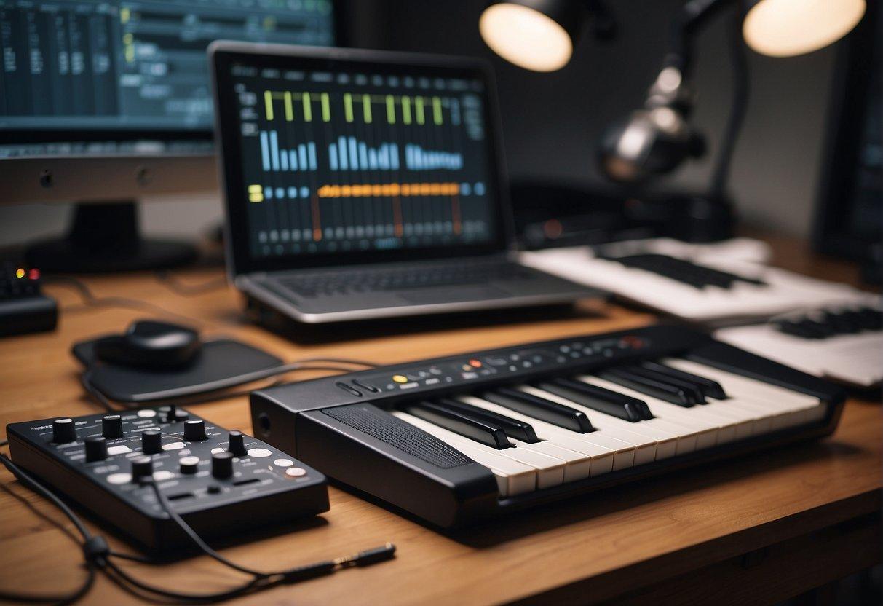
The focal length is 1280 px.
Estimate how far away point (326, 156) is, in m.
1.39
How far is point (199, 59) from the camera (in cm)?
152.4
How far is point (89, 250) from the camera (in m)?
1.59
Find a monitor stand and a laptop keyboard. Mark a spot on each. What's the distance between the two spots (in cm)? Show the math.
Monitor stand: at (106, 243), depth ≈ 160.3 cm
Laptop keyboard: at (403, 277), depth ≈ 137.2 cm
Offset in the image plane ≈ 38.3 cm
Depth offset = 160.3 − 137.2 = 23.1 cm
Straight-line distance = √(offset in the image plane² + depth offset²) = √(38.3² + 23.1²) = 44.7 cm
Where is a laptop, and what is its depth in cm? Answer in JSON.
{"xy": [365, 185], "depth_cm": 141.1}
